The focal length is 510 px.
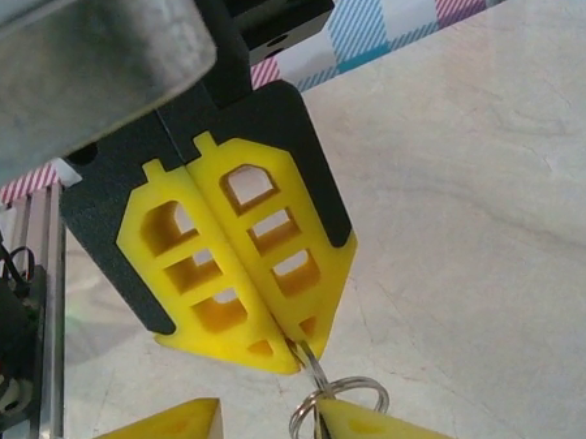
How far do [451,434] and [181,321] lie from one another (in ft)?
0.702

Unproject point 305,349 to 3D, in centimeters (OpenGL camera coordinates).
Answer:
(0.3, -3.1, -12.2)

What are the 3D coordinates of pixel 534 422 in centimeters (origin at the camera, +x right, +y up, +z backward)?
(12.3, -10.4, -26.5)

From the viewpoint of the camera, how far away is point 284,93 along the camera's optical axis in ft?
0.319

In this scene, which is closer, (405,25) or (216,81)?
(216,81)

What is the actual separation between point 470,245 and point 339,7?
48.2cm

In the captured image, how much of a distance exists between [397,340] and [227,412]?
0.118 m

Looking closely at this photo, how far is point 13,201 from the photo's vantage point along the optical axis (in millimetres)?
691

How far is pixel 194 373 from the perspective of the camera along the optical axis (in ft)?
1.158

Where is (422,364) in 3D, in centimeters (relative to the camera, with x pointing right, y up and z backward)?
(7.8, -8.7, -31.0)

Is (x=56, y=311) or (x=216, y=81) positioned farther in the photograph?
(x=56, y=311)

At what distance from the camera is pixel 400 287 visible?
365 mm

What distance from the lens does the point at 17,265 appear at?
53.2cm

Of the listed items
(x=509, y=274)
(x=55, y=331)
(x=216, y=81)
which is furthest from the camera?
(x=55, y=331)

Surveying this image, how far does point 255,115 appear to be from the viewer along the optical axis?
0.098 m

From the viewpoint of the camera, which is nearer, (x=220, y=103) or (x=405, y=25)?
(x=220, y=103)

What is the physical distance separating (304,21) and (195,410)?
0.100m

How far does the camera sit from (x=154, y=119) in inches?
3.71

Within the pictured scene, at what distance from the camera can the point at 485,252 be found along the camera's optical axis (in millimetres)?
370

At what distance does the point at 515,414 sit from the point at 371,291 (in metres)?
0.126

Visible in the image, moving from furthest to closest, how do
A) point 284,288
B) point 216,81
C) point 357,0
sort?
point 357,0 > point 284,288 > point 216,81

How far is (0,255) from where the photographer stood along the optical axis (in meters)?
0.390

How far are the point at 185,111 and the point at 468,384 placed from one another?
257mm
